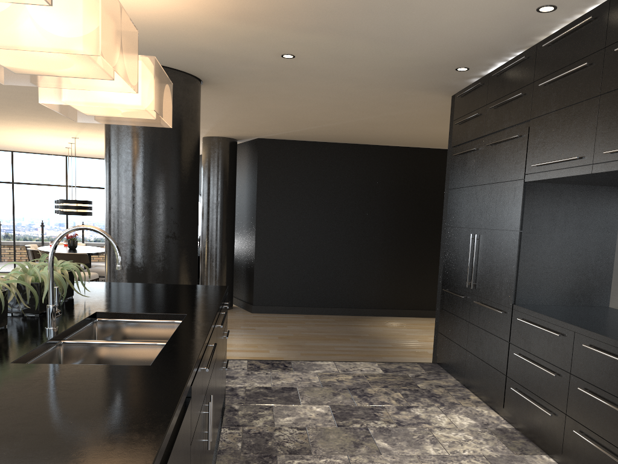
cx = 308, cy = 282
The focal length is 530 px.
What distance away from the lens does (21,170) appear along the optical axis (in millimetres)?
12025

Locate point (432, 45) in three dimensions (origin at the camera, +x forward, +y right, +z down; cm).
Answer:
(358, 83, -160)

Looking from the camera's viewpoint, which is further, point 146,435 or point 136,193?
point 136,193

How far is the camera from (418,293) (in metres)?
8.75

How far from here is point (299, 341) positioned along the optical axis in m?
6.75

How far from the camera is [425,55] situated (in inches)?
150

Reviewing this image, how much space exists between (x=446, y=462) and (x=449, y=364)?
1.84 m

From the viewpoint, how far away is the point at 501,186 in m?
3.85

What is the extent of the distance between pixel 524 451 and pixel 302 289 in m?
5.61

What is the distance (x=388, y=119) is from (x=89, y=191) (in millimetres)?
8918

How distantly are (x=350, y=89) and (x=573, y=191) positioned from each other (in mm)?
2252

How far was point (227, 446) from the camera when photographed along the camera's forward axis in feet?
10.1

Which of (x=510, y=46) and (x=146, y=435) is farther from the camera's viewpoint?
(x=510, y=46)

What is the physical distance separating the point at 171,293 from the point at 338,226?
18.1 feet

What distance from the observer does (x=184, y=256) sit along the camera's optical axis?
15.6 feet

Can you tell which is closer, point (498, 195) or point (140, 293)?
point (140, 293)

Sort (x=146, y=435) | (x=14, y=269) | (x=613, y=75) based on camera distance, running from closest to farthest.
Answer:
(x=146, y=435)
(x=14, y=269)
(x=613, y=75)

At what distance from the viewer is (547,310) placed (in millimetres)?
3390

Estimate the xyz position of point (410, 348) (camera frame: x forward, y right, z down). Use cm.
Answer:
(662, 126, 81)

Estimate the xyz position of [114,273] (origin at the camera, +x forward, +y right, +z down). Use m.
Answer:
(4.48, -1.63, -0.08)

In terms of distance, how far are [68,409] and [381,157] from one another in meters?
7.68

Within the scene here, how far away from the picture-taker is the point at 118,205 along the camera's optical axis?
4407 mm

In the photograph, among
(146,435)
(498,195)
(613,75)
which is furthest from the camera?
(498,195)
